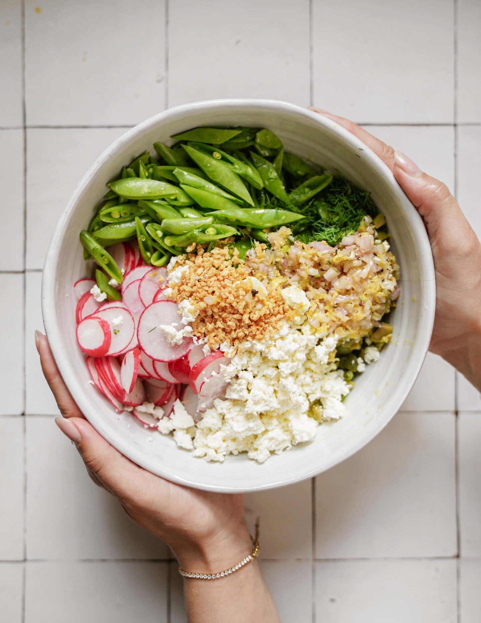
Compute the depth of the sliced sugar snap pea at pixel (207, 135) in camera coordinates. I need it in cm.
Looks like 42 centimetres.
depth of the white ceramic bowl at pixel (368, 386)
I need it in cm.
Roughly 44 centimetres.
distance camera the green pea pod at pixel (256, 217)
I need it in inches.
About 17 inches.
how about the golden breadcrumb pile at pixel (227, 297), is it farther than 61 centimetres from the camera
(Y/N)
N
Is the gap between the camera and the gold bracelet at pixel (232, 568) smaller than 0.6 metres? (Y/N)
Y
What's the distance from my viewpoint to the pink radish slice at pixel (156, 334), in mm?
The camera is 423 millimetres from the pink radish slice at pixel (156, 334).
